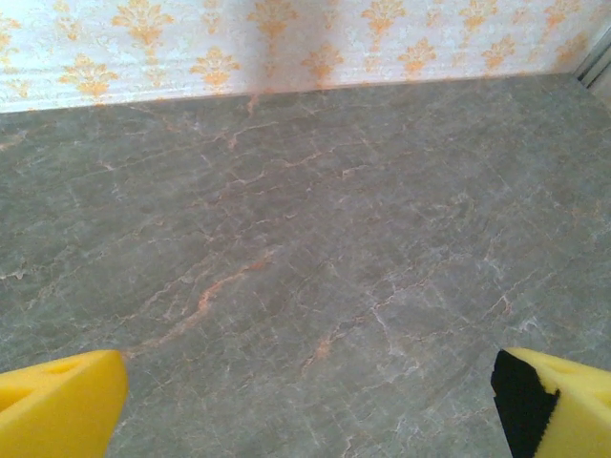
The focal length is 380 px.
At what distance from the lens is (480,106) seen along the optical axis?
0.55 m

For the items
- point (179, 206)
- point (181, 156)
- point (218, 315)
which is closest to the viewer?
point (218, 315)

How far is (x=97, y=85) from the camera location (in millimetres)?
437

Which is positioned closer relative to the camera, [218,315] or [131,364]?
[131,364]

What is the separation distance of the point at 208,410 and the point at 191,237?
0.16 meters

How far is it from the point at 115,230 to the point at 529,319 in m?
0.42

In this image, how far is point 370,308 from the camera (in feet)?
1.16

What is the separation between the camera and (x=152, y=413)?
0.28 m

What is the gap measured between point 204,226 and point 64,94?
0.24m

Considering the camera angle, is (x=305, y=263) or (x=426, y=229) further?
(x=426, y=229)

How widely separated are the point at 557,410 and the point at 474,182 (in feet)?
1.42

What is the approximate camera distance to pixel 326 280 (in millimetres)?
364

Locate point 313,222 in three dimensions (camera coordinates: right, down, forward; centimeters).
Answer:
(1.4, -0.7, 39.9)

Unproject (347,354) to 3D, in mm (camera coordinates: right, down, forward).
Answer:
(40, 109, 327)

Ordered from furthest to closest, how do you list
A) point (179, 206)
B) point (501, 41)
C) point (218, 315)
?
point (501, 41) > point (179, 206) > point (218, 315)

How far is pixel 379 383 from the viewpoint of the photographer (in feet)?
1.04

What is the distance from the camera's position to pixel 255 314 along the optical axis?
1.105ft

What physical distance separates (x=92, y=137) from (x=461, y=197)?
17.15 inches

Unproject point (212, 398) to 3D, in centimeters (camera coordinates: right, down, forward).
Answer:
(-7.0, 13.3, 29.5)

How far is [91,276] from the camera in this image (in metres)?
0.34

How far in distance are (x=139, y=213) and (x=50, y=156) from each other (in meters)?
0.13

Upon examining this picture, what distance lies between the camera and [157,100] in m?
0.47

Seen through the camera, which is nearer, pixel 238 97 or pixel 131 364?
pixel 131 364
